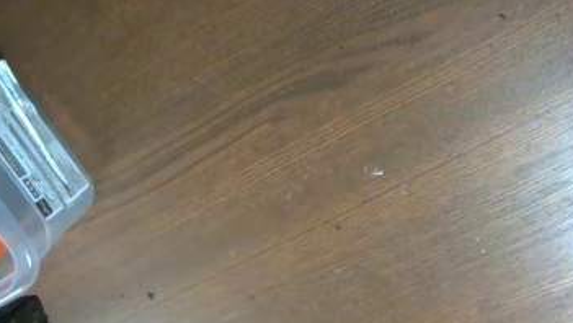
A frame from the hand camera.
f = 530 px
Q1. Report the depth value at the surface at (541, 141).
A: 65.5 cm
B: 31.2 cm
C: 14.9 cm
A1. B: 31.2 cm

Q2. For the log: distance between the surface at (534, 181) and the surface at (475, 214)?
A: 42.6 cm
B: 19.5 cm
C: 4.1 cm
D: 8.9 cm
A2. C: 4.1 cm

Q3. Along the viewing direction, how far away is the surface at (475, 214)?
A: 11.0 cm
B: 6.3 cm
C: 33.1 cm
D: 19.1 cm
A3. C: 33.1 cm

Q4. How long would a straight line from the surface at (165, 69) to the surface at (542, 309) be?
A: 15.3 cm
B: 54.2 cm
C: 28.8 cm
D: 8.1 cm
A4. C: 28.8 cm

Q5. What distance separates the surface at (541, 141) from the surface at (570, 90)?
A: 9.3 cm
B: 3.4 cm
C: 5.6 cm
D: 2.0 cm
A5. B: 3.4 cm

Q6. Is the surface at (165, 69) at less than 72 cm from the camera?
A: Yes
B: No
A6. A: Yes

